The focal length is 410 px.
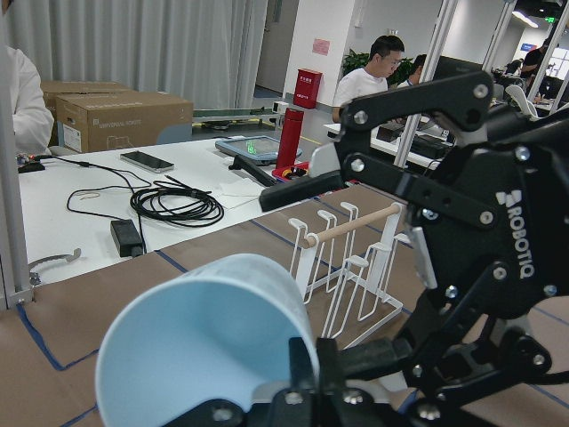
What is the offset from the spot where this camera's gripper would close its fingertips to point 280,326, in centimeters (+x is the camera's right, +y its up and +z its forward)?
(-1.6, 0.0, 5.1)

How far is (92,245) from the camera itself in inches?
33.49

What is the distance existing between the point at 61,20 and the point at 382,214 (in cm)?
338.7

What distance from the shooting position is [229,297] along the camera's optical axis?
21.6 centimetres

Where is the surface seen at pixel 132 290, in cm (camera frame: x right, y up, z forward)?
(-23.7, -11.6, 63.5)

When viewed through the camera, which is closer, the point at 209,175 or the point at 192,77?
the point at 209,175

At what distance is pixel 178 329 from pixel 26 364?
1.301 feet

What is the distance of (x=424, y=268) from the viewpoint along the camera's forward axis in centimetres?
18.8

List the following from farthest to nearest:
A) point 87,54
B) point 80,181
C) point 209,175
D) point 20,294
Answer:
point 87,54 > point 209,175 > point 80,181 > point 20,294

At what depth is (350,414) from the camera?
106mm

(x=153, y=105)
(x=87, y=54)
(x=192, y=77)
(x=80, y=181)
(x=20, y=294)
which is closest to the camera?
(x=20, y=294)

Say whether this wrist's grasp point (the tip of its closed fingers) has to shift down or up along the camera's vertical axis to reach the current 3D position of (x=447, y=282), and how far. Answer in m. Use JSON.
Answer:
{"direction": "up", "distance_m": 0.027}

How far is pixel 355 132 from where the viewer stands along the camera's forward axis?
0.177 m

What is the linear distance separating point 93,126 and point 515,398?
276.2cm

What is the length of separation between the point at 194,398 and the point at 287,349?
5.0cm

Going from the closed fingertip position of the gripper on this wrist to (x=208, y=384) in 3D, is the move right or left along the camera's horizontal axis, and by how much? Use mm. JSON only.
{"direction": "left", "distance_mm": 51}

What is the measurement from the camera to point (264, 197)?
187 millimetres

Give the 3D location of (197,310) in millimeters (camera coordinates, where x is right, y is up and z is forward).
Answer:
(-45, -48, 210)

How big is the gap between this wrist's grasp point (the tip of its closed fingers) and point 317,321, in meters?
0.501

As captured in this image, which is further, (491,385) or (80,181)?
(80,181)

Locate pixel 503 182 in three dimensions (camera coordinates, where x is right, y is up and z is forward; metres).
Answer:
(0.091, 0.014, 0.174)

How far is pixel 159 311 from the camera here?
0.616 ft

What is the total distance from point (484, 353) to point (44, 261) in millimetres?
790

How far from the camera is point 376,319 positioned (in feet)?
2.230

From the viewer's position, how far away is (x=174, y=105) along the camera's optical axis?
124.33 inches

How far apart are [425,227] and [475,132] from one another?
0.150 ft

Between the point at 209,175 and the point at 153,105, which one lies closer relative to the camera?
the point at 209,175
